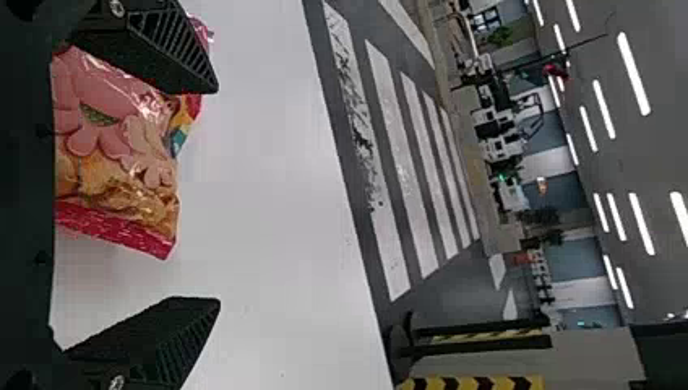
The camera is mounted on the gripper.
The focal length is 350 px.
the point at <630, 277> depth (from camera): 30ft.
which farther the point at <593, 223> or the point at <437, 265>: The point at <593, 223>.
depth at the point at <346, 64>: 9ft.
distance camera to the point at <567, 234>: 41ft.
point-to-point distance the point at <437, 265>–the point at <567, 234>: 37ft.
